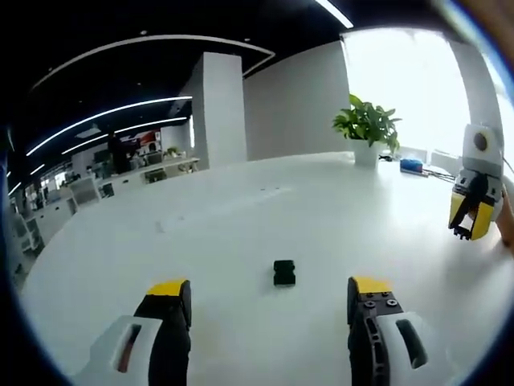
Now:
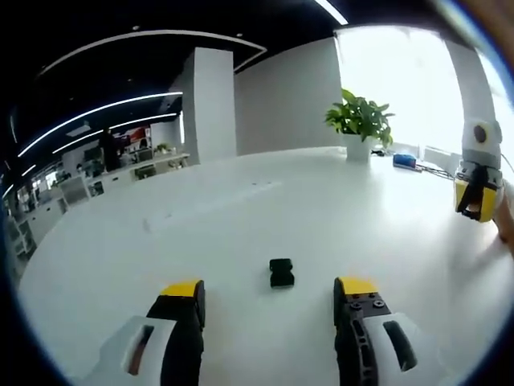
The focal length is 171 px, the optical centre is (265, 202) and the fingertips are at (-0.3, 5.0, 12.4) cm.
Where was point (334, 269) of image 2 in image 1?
[338, 271]
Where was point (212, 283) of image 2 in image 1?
[217, 284]
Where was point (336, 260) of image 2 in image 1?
[341, 262]
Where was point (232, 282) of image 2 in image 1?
[238, 282]
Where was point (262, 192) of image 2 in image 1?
[271, 197]
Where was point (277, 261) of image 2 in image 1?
[281, 262]
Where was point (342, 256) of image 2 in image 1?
[347, 259]
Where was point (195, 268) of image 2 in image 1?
[201, 270]
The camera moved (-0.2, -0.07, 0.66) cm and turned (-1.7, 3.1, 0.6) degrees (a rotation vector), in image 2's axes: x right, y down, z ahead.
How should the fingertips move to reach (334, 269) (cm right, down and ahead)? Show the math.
In image 1: (338, 271)
Lens distortion: too large to triangulate
Depth by eye: about 14.4 cm
Right of the camera: about 6.6 cm
Down from the camera: about 6.4 cm
From the fingertips = (right, down, depth) - fingertips = (6.6, 6.4, 14.4) - (-0.3, 5.0, 12.4) = (6.9, 1.4, 2.0) cm
Would the fingertips close on that exact spot? no
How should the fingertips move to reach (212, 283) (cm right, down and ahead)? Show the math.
In image 1: (217, 284)
Lens distortion: too large to triangulate
Depth by eye: about 13.6 cm
Right of the camera: about -4.7 cm
Down from the camera: about 7.2 cm
From the fingertips = (right, down, depth) - fingertips = (-4.7, 7.2, 13.6) - (-0.3, 5.0, 12.4) = (-4.4, 2.2, 1.2) cm
Would the fingertips close on that exact spot? no
